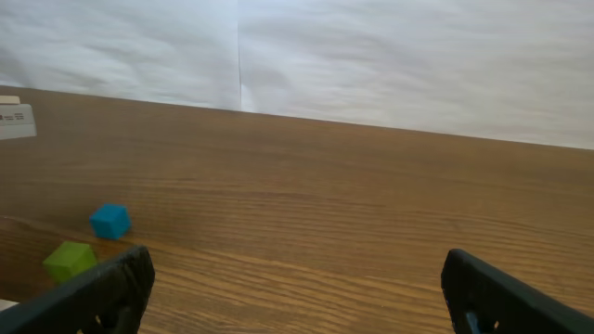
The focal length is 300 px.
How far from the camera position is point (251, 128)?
589 millimetres

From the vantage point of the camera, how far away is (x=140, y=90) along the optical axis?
0.682 metres

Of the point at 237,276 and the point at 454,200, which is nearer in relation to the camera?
the point at 237,276

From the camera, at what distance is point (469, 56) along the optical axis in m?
0.522

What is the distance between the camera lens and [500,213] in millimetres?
403

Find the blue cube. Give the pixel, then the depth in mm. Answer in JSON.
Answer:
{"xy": [109, 221], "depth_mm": 320}

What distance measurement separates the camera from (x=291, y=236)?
35.2cm

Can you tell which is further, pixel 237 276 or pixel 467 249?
pixel 467 249

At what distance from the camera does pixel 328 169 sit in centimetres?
47.7

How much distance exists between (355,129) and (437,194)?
22.6cm

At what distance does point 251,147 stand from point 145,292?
17.18 inches

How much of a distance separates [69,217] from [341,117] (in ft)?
1.577

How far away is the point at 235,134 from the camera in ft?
1.846

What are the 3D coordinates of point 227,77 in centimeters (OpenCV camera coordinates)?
(-13.9, -19.1, 62.5)

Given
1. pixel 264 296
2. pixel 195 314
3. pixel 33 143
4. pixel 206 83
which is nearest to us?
pixel 195 314

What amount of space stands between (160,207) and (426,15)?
50.7cm

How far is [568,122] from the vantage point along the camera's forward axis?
1.822ft

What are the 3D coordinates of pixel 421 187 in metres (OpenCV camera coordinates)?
(0.186, 0.026, 0.447)
